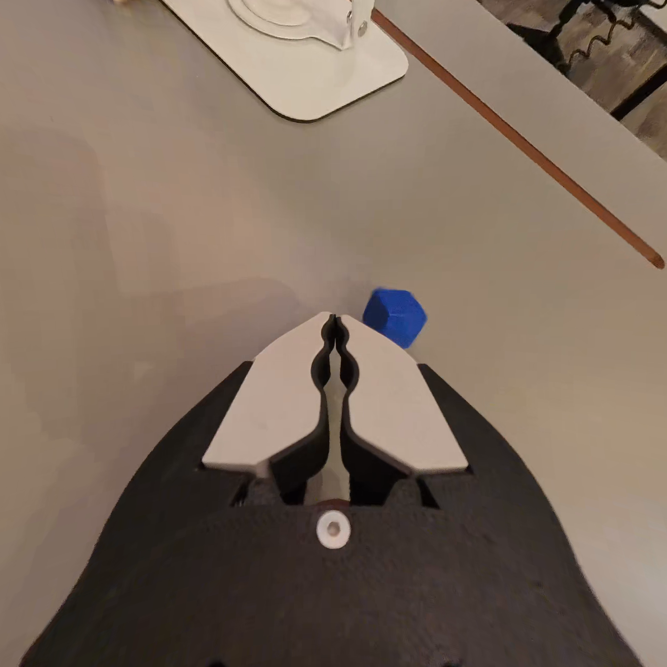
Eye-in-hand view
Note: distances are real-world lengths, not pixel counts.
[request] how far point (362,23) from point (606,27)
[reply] About 3897 mm apart.
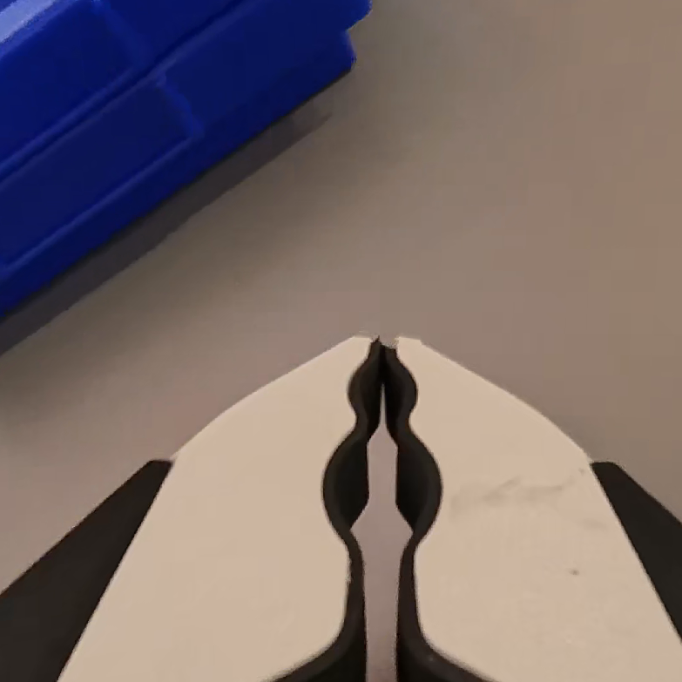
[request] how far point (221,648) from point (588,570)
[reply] About 40 mm apart.
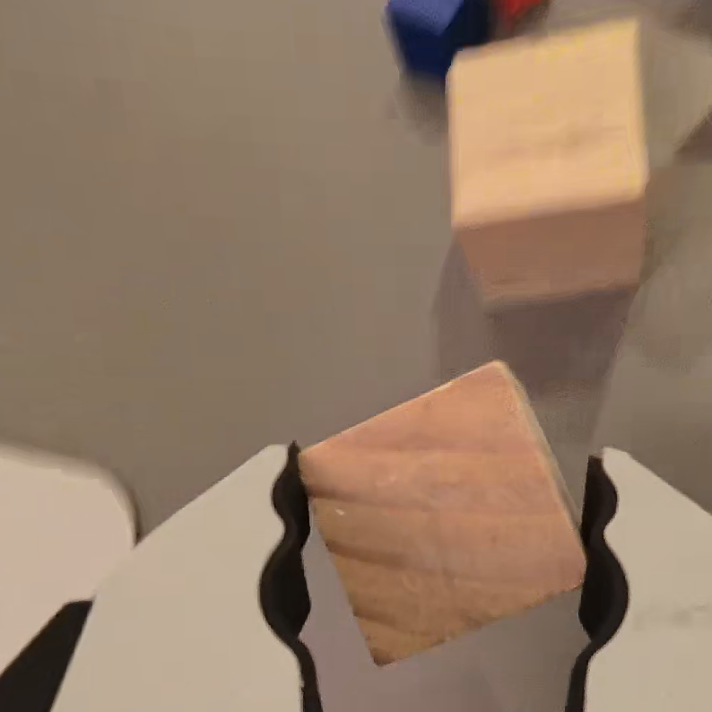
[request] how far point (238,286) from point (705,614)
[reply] About 229 mm apart.
